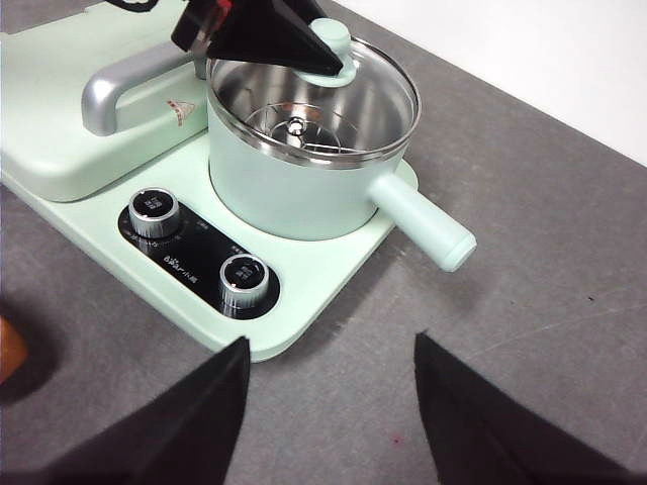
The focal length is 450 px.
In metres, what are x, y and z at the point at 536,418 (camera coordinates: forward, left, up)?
(0.078, -0.035, -0.030)

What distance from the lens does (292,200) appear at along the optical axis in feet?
1.060

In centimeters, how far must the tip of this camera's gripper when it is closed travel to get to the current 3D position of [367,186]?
21.7

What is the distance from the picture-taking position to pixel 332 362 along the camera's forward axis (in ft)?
1.197

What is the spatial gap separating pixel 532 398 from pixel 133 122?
0.389 metres

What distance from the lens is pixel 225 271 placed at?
30.8 centimetres

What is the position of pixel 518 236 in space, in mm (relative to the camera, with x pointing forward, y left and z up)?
(499, -203, 4)

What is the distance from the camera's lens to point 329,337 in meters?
0.377

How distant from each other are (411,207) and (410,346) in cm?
13.3

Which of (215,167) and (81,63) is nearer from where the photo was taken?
(215,167)

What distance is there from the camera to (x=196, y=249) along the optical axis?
33.4 cm

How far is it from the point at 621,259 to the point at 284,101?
0.414 m

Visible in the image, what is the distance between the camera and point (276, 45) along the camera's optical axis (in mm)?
295

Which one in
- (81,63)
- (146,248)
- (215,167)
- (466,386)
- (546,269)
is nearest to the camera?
(466,386)

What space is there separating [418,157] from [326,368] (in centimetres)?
29.7

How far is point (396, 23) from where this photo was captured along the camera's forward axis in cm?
72.5

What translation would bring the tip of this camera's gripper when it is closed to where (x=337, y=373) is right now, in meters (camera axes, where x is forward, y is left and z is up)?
(0.236, -0.003, -0.075)

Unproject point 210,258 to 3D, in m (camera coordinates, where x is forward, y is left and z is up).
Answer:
(0.331, 0.088, -0.012)

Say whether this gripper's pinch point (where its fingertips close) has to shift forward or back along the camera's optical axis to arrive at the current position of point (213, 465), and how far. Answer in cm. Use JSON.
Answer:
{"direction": "back", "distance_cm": 2.8}

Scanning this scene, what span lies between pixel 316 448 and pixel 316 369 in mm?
58

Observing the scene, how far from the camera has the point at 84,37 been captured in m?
0.402

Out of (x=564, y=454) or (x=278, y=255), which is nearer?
(x=564, y=454)

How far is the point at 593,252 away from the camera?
0.508 metres

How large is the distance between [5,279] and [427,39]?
0.637 m

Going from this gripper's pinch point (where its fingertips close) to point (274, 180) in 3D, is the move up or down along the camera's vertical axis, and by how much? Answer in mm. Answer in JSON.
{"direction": "up", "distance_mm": 71}

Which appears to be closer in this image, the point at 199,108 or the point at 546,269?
the point at 199,108

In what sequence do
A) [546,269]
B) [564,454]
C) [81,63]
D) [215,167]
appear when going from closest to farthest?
1. [564,454]
2. [215,167]
3. [81,63]
4. [546,269]
